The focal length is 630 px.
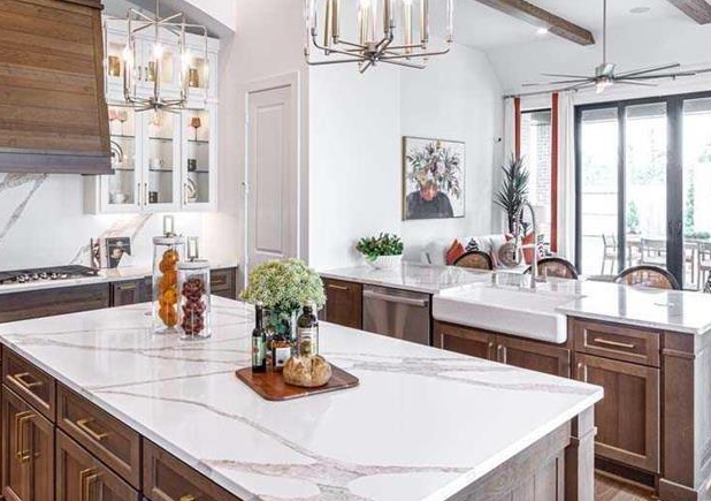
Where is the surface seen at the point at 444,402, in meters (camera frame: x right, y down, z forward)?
(0.25, 0.43, 1.78)

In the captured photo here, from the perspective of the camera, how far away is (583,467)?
184 centimetres

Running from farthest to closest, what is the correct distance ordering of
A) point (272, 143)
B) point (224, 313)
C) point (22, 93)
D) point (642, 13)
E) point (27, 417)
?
point (642, 13)
point (272, 143)
point (22, 93)
point (224, 313)
point (27, 417)

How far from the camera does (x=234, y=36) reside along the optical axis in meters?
5.08

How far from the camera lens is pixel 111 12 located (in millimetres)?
4864

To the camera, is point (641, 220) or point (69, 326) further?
point (641, 220)

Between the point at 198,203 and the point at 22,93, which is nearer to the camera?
the point at 22,93

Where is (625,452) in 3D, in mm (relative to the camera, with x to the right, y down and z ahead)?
(1309, 985, 3100)

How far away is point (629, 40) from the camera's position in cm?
855

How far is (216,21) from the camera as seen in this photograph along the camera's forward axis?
4.94 metres

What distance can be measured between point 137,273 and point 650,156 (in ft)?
23.6

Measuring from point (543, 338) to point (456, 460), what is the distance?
189 centimetres

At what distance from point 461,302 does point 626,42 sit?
6634 mm

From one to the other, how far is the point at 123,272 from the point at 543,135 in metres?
7.23

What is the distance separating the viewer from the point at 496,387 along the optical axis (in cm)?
193

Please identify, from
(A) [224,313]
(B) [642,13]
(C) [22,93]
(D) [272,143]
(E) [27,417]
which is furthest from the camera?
(B) [642,13]

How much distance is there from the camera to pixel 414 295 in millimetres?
3836

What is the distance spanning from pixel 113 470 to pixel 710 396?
2.84m

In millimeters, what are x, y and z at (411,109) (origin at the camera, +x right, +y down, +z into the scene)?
(708, -1810, 8300)

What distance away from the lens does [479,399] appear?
1.82 m

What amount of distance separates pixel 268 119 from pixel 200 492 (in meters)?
3.71

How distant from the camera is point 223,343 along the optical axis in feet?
7.89

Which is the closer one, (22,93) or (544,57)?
(22,93)
